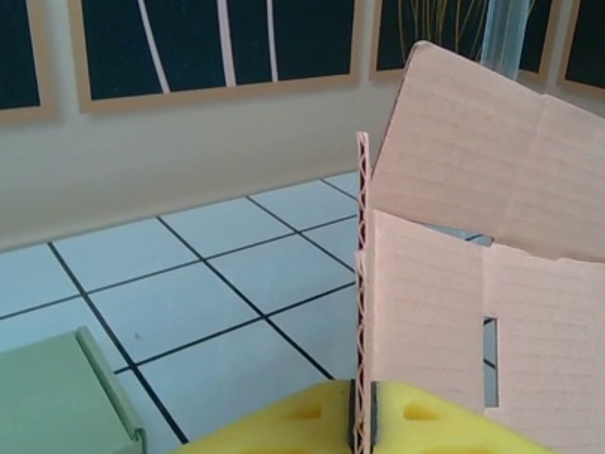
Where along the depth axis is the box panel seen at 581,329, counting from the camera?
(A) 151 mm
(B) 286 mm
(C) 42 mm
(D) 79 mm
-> (A)
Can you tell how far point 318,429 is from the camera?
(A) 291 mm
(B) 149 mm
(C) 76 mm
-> (C)
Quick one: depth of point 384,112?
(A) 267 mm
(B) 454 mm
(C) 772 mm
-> (C)
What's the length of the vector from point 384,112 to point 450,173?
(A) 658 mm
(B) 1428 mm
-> (A)
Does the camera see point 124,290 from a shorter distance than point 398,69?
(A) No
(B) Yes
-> (B)
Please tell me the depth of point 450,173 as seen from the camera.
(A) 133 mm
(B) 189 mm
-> (A)
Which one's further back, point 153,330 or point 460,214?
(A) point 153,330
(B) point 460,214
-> (A)
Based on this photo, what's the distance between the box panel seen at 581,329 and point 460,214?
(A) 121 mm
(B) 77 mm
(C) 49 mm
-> (C)
